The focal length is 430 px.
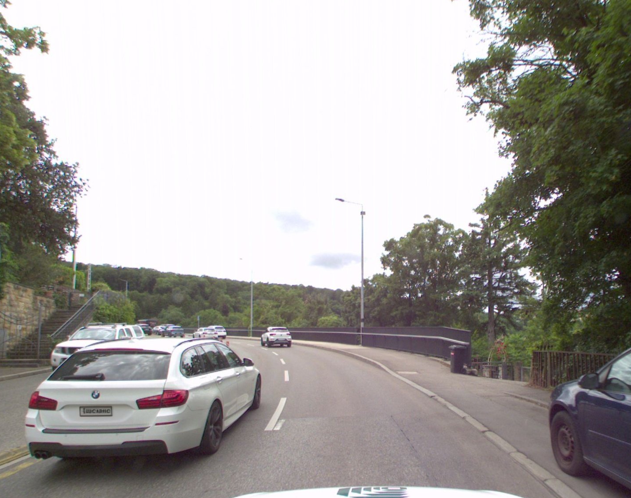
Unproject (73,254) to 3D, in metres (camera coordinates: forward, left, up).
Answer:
(33.58, 17.15, -0.72)

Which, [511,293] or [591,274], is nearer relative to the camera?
[591,274]

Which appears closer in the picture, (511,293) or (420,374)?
(420,374)

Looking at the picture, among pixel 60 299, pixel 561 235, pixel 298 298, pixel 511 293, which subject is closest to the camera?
pixel 561 235

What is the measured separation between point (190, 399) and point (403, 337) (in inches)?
715

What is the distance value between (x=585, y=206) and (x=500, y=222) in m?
4.31

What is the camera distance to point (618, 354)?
3.17 metres

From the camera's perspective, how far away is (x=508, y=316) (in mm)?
25365

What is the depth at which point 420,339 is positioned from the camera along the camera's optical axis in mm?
19078

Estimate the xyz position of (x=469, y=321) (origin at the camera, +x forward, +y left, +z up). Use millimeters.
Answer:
(28709, -10954, -4981)

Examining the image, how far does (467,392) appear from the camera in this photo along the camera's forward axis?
8.83 metres

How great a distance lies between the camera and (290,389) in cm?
1043

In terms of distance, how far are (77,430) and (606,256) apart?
692 cm

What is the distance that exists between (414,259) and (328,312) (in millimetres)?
22875

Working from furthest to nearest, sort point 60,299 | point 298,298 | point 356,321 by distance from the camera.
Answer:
point 298,298 → point 356,321 → point 60,299

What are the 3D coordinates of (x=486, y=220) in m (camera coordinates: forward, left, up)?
(9.78, -4.02, 0.65)

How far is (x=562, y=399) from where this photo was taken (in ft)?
12.1

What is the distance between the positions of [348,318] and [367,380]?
90.4 feet

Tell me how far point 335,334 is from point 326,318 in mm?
10131

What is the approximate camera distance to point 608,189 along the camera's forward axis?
186 inches

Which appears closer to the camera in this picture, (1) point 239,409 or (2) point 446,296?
(1) point 239,409

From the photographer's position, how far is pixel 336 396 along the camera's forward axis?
360 inches

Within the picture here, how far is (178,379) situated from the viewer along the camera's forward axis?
479cm
